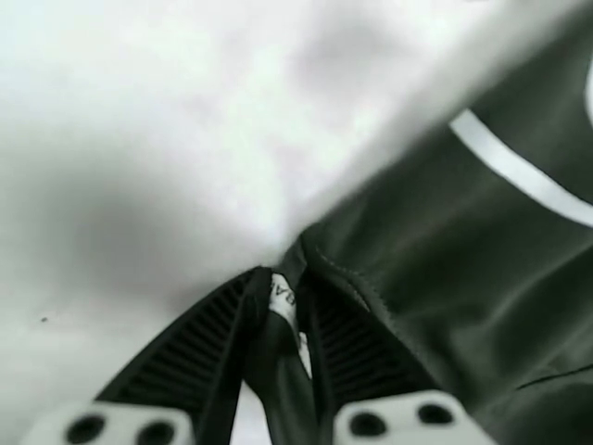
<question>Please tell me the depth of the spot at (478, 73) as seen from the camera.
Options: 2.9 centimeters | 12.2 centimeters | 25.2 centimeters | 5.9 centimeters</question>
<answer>12.2 centimeters</answer>
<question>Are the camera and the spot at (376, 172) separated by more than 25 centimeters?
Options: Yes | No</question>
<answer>No</answer>
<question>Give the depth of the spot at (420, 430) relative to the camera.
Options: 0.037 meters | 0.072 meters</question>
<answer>0.072 meters</answer>
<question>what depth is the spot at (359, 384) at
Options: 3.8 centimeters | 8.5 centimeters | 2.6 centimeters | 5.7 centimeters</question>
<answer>8.5 centimeters</answer>
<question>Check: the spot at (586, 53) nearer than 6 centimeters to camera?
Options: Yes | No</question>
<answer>No</answer>
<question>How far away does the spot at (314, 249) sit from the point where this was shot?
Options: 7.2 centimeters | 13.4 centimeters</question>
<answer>13.4 centimeters</answer>
